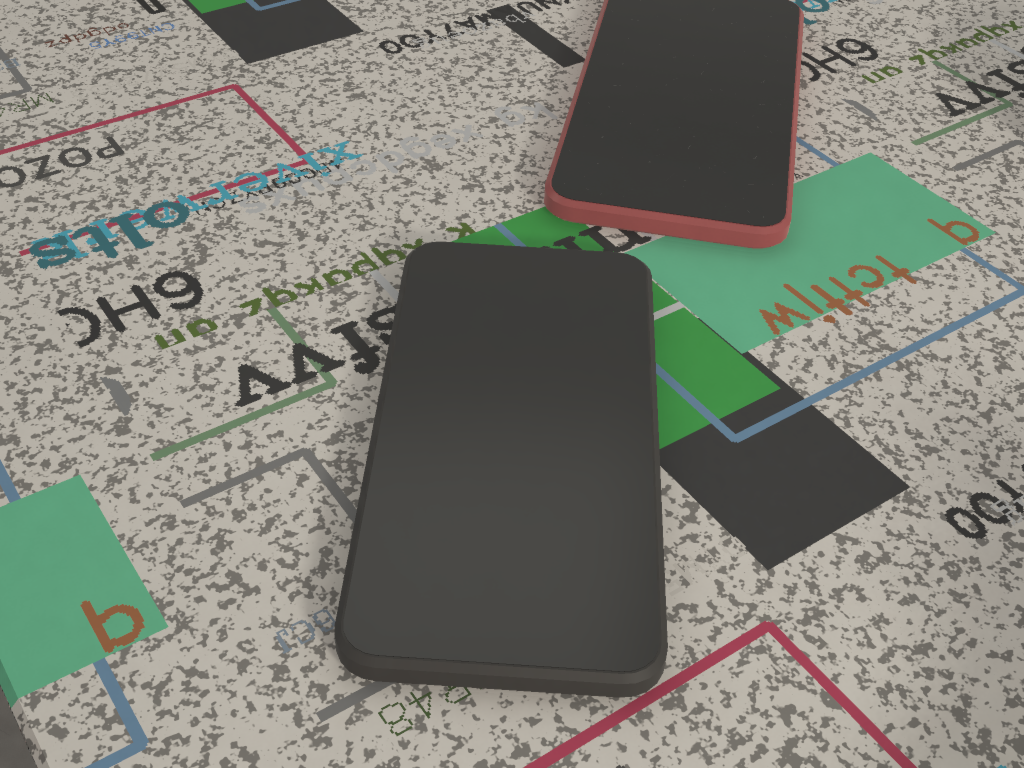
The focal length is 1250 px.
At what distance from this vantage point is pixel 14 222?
1.249 feet

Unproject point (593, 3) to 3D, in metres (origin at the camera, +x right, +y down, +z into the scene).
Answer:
(0.033, -0.152, 0.499)

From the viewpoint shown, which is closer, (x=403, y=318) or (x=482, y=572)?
(x=482, y=572)

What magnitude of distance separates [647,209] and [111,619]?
0.198m

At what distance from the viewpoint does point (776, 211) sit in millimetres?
384

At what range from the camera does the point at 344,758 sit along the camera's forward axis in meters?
0.253

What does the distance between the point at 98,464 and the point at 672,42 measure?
26.5 centimetres

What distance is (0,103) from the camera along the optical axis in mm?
430

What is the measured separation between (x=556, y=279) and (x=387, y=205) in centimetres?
6.9

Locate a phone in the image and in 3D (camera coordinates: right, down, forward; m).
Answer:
(512, 480), at (0.000, 0.023, 0.299)

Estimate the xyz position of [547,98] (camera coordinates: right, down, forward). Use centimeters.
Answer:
(1.3, -10.1, 44.5)

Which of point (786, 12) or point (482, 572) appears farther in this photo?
point (786, 12)

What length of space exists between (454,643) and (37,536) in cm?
10.4

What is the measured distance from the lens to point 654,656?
10.39 inches

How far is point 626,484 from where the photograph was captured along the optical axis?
0.983ft

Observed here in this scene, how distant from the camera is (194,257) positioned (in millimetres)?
371

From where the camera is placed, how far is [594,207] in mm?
384

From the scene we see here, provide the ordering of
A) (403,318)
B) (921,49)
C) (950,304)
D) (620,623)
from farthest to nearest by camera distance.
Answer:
(921,49)
(950,304)
(403,318)
(620,623)
